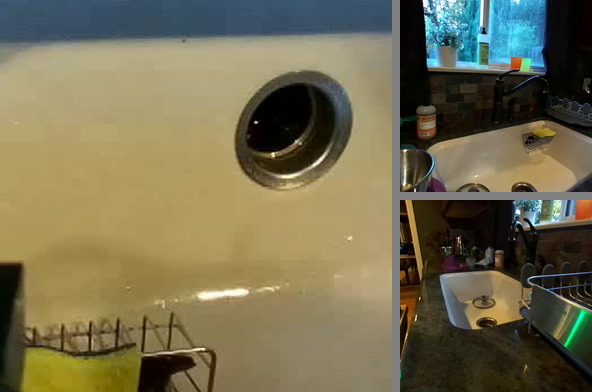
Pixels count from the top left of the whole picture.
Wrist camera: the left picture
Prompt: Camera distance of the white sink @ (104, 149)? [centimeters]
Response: 70.3 centimetres

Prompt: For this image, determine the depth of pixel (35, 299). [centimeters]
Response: 74.2 centimetres

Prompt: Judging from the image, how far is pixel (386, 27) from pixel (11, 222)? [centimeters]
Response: 36.5 centimetres

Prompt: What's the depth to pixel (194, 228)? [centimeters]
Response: 77.3 centimetres

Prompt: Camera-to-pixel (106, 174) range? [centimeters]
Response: 71.4 centimetres

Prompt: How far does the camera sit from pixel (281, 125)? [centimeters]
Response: 77.3 centimetres

